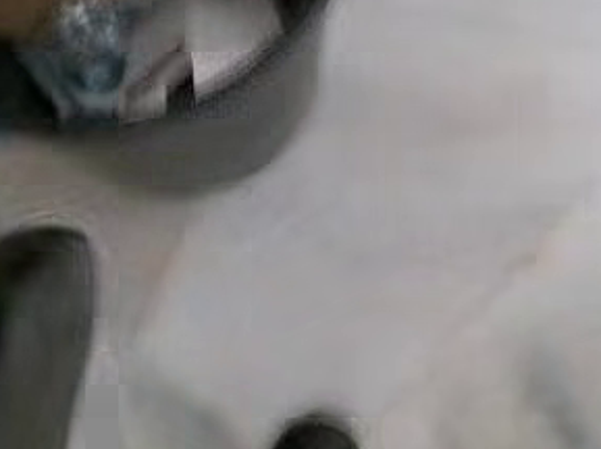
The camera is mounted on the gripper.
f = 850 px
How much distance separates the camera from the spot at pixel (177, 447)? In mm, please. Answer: About 662 millimeters from the camera.
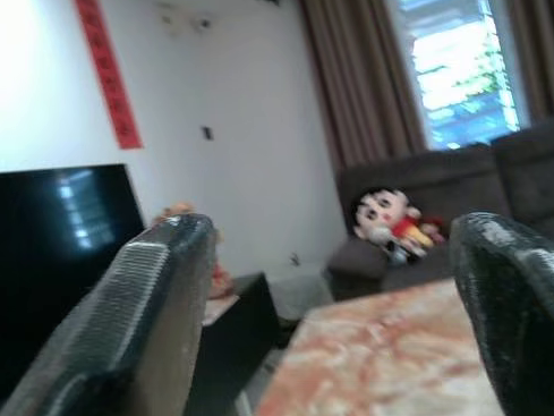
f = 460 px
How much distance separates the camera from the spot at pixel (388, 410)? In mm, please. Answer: About 484 millimeters from the camera.
